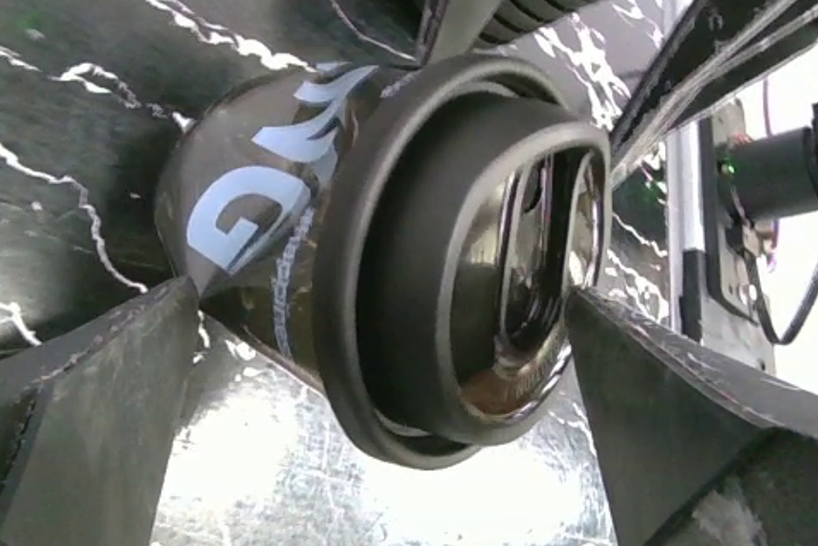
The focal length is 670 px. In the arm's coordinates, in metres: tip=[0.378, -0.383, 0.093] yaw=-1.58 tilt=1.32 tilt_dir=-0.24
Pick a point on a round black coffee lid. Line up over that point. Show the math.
Round black coffee lid: pixel (467, 217)
Going straight down, the gripper lands at: (386, 302)
Gap right in the picture ≈ -0.015 m (measured in the arm's xy plane; from this camera angle, the point appears right of the landing spot)
Gap up in the picture ≈ 0.006 m
Picture right, in the arm's axes = (cos(yaw), sin(yaw)) = (cos(-1.58), sin(-1.58)) = (-0.009, -1.000)
Picture up, in the arm's axes = (-sin(yaw), cos(yaw)) = (1.000, -0.009)
Move = gap right × picture right + gap up × picture up = -0.015 × (-0.009, -1.000) + 0.006 × (1.000, -0.009) = (0.006, 0.015) m
Target = tip + move = (0.378, -0.383) + (0.006, 0.015) = (0.384, -0.368) m
Distance to move = √(0.006² + 0.015²) = 0.016 m
Lined up already (within 0.02 m)? 0.016 < 0.02, so yes
